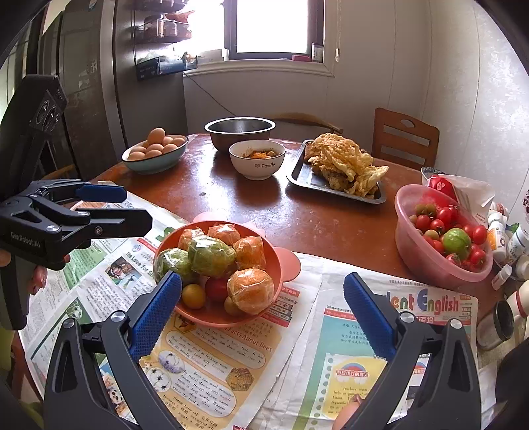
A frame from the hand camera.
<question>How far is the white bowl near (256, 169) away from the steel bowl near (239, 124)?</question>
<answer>~28.0 centimetres.</answer>
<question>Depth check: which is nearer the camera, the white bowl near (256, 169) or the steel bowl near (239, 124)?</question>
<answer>The white bowl.</answer>
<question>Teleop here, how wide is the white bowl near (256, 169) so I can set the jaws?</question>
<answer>~10.0 centimetres.</answer>
